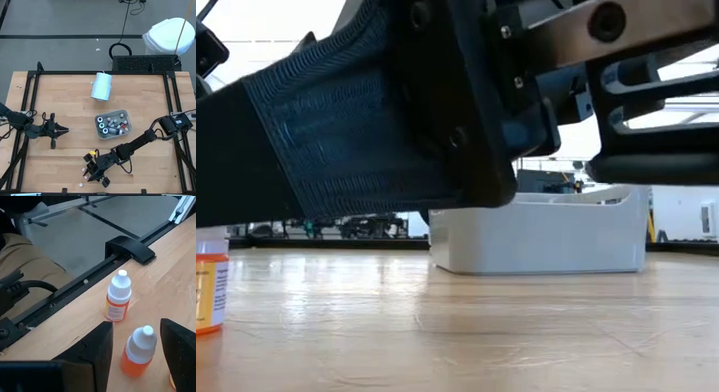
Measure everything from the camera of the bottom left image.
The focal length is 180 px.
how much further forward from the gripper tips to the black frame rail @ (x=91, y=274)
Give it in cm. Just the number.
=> 9.0
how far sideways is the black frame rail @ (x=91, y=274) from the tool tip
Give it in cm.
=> 4.2 to the left
